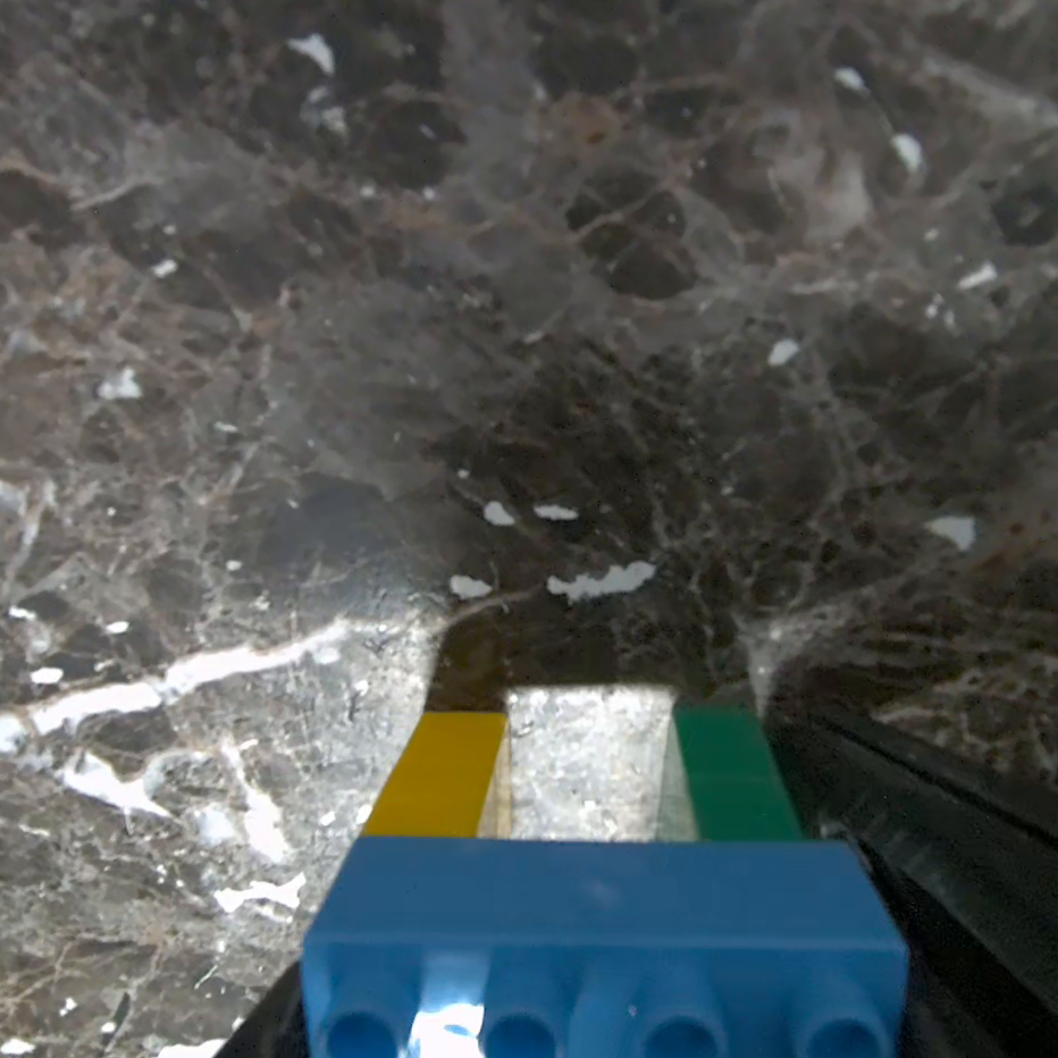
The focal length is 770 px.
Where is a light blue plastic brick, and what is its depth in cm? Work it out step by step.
Position in the image: (606, 1026)
Edge pixels: (310, 1033), (896, 1040)
Size in pixels = √((896 − 310)² + (1040 − 1033)²) = 586 px
Actual size ≈ 5.9 cm
Depth = focal length × actual size / size in pixels = 770 × 5.9 / 586 = 7.8 cm
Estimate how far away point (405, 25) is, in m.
0.100
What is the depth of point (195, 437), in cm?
12.0
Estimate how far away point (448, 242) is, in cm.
11.0
